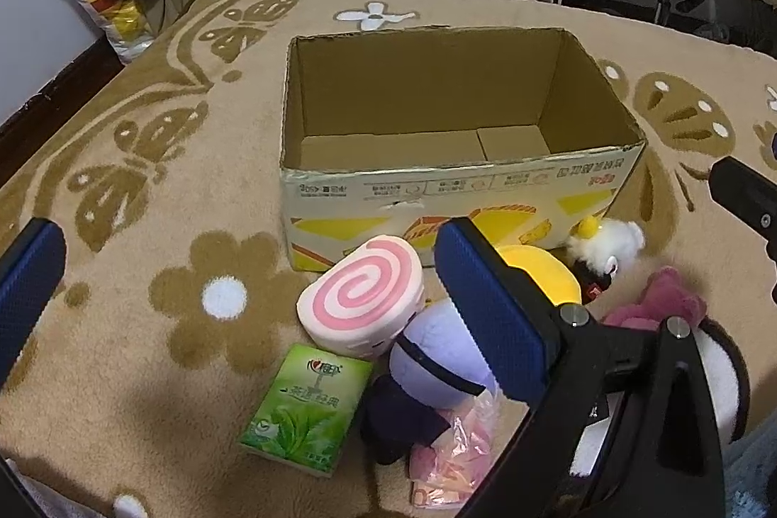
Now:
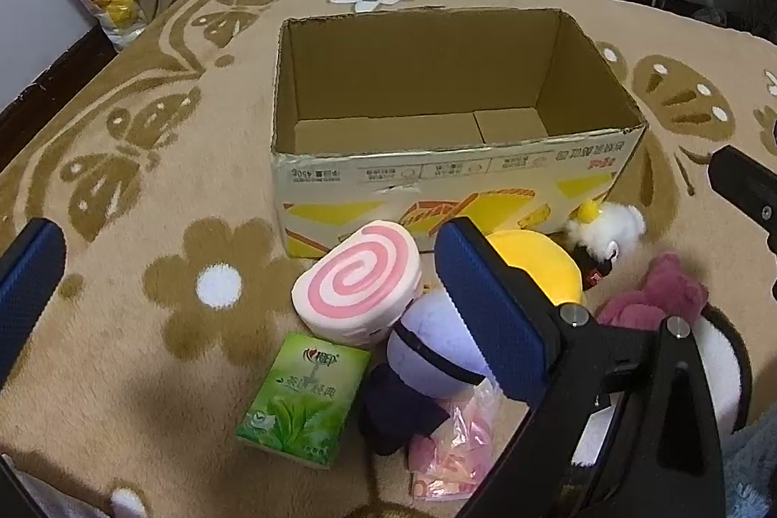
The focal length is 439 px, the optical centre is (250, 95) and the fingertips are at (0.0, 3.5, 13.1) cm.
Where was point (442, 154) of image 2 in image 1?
[446, 171]
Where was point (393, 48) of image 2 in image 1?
[399, 66]
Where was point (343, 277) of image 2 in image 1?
[347, 290]
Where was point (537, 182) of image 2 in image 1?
[538, 198]
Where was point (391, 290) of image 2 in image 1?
[394, 303]
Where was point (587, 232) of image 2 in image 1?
[587, 247]
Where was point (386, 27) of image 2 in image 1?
[392, 45]
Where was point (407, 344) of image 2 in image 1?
[409, 355]
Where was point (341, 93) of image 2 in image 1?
[347, 109]
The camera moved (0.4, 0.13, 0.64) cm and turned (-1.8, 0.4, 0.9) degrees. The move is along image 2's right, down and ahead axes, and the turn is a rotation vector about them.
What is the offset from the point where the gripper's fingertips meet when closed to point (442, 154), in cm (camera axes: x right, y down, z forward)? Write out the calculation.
Match in image 1: (446, 171)
Lens distortion: too large to triangulate
Depth by eye: about 21.0 cm
Right of the camera: about 9.9 cm
Down from the camera: about 3.1 cm
From the fingertips = (right, down, depth) - fingertips = (9.9, 3.1, 21.0) - (0.0, 3.5, 13.1) = (9.9, -0.4, 7.9) cm
If I closed now, would that point be between the fingertips? no
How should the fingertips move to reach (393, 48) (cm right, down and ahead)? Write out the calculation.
Match in image 1: (399, 66)
Lens distortion: small
Without the rotation = (399, 66) rotated by (1.8, -0.4, -0.9) degrees = (395, 50)
Disparity in x = 395 - 393 = 2 px, too small to triangulate
Depth by eye: about 33.8 cm
Right of the camera: about 11.5 cm
Down from the camera: about -3.8 cm
From the fingertips = (right, down, depth) - fingertips = (11.5, -3.8, 33.8) - (0.0, 3.5, 13.1) = (11.5, -7.3, 20.7) cm
If I closed now, would that point be between the fingertips? no
